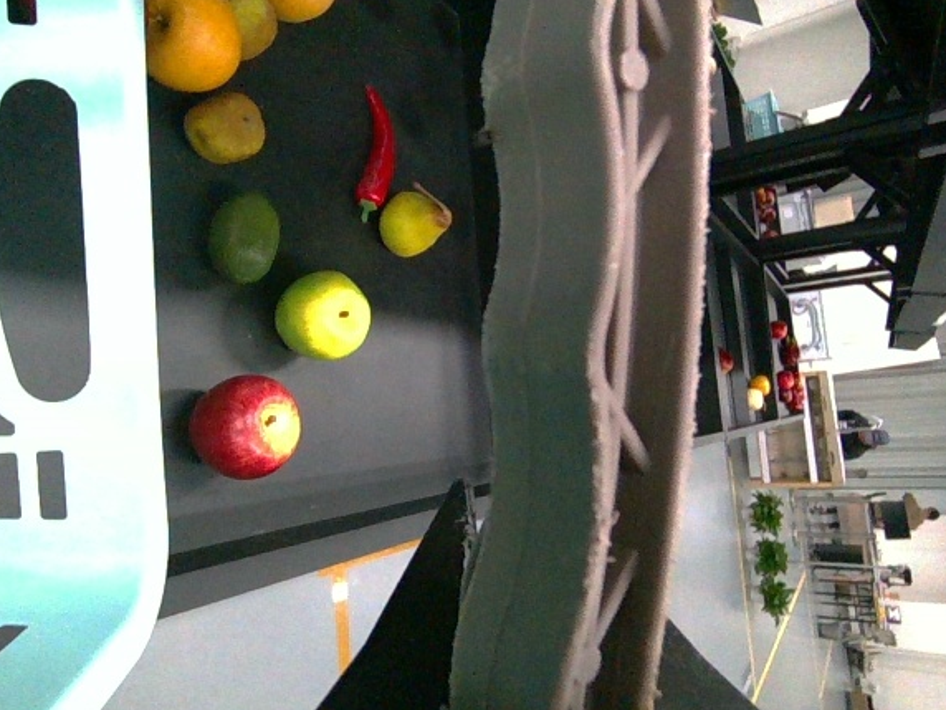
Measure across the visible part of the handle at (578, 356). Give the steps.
Real size ≈ 2.2 cm
Edge pixels: (483, 352), (696, 363)
Size in pixels = sqrt((696 - 483)^2 + (363 - 352)^2) = 213 px
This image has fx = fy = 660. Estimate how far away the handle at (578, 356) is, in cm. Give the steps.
Distance from the camera = focal length * real size / size in pixels = 660 * 2.2 / 213 = 6.8 cm
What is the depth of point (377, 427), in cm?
69.0
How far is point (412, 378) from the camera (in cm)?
75.0
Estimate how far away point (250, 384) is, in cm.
49.6
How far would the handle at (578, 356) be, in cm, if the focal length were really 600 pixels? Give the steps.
Distance from the camera = focal length * real size / size in pixels = 600 * 2.2 / 213 = 6.2 cm
